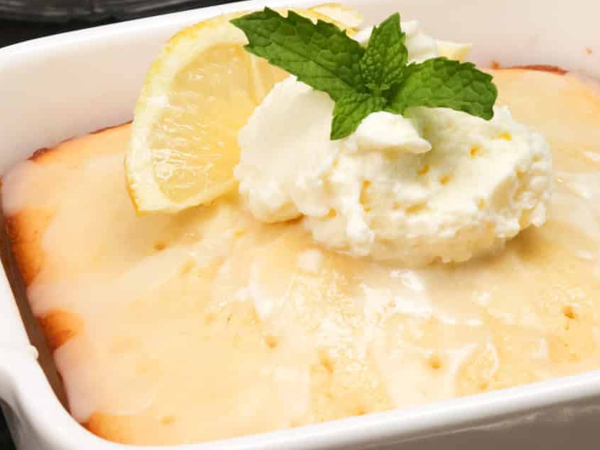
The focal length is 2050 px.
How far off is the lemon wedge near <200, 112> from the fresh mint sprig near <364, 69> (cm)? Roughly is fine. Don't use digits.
four centimetres
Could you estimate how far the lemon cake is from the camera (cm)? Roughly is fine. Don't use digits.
thirty-five centimetres
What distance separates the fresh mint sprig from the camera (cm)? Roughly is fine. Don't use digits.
thirty-six centimetres
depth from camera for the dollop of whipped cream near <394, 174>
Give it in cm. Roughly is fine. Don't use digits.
thirty-five centimetres
